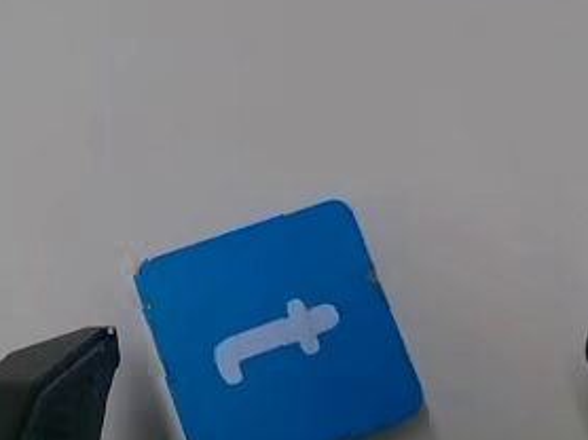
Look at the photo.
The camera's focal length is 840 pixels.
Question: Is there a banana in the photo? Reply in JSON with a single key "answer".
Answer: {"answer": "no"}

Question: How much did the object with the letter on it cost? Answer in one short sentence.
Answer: I can't tell its price from the photo.

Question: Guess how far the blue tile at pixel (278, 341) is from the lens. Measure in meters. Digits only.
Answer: 0.100

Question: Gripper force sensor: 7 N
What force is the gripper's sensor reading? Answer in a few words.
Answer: 7 N

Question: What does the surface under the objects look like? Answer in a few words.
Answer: A plain, pale grey surface

